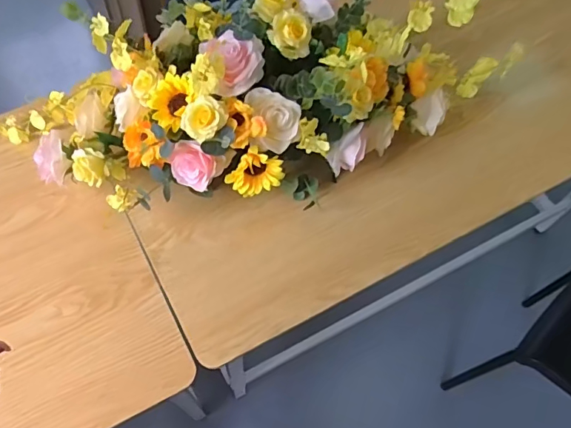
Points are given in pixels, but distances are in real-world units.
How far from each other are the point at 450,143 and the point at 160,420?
96.7 cm

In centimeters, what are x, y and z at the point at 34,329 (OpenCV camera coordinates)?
(-35.4, 16.3, 61.9)

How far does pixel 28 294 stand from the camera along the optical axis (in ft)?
2.13

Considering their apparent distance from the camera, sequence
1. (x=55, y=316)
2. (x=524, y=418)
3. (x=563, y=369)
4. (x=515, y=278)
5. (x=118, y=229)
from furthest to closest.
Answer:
(x=515, y=278)
(x=524, y=418)
(x=563, y=369)
(x=118, y=229)
(x=55, y=316)

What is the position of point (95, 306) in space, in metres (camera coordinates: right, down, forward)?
(-0.275, 0.134, 0.648)

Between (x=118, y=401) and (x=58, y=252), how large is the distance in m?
0.24

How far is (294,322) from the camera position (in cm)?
66.7

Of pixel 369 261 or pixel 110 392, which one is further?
pixel 369 261

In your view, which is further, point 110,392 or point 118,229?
point 118,229

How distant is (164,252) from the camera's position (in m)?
0.70

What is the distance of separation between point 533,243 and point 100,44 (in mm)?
1392

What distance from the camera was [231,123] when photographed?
1.979 ft

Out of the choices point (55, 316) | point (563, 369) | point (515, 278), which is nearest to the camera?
point (55, 316)

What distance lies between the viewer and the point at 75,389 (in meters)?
0.60

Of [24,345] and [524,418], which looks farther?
[524,418]

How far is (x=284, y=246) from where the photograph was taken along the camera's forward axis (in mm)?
720

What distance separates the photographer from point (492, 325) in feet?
4.75

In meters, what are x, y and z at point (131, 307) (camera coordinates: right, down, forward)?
(-0.223, 0.135, 0.652)

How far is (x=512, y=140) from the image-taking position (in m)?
0.83

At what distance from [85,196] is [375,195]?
0.47 meters

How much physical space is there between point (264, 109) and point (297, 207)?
0.18 m

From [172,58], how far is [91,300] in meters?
0.37

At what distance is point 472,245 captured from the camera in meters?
1.29
